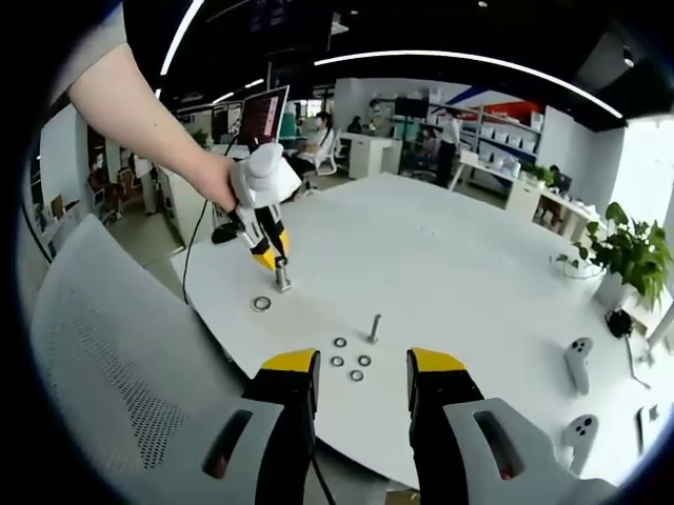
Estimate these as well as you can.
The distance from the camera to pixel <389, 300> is 39.4 centimetres.
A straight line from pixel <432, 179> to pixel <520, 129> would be 320.3 centimetres long.
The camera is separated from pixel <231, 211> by 26.3 centimetres.
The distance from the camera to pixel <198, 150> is 21.1 centimetres.
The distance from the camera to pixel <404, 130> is 436.6 centimetres.
